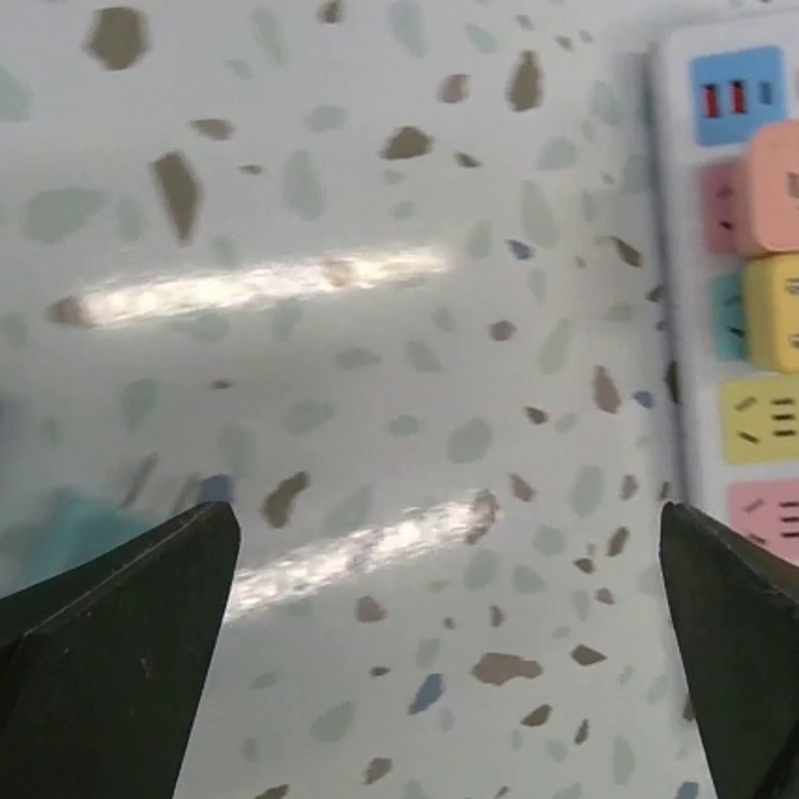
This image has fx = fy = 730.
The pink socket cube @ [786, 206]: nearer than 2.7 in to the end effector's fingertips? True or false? false
